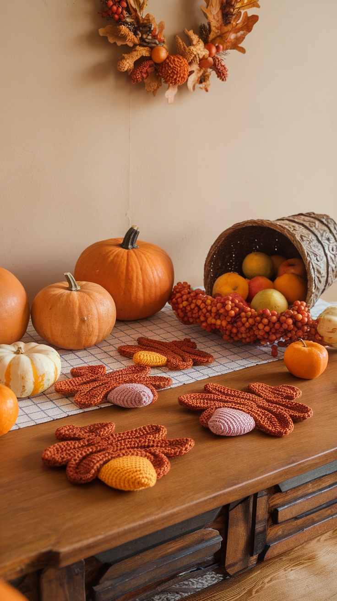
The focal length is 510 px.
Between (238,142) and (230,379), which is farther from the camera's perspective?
(238,142)

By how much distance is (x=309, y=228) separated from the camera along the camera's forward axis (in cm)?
122

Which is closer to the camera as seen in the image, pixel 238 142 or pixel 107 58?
pixel 107 58

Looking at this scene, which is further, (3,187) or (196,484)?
(3,187)

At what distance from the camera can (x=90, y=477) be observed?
652mm

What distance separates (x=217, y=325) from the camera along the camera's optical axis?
1121 millimetres

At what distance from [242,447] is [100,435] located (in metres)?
0.21

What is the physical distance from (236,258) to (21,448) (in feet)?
2.70

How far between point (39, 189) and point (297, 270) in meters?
0.65

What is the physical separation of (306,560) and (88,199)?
927mm

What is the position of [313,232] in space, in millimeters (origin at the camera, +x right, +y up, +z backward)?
(344, 163, -1213)

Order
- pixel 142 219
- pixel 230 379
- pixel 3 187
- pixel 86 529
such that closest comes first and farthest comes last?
1. pixel 86 529
2. pixel 230 379
3. pixel 3 187
4. pixel 142 219

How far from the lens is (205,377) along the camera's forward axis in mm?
983

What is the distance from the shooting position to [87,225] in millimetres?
1318

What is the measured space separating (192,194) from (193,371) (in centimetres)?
64

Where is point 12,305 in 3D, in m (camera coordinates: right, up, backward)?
(-0.31, -0.01, -1.00)

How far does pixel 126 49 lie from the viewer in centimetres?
123

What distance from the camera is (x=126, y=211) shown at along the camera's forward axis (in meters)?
1.37

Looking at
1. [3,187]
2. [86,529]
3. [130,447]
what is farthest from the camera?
[3,187]

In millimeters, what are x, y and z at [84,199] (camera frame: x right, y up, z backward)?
(-213, 255, -1289)

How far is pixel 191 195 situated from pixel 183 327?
0.43 meters

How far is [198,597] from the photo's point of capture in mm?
746

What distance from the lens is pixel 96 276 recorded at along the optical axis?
3.93 ft
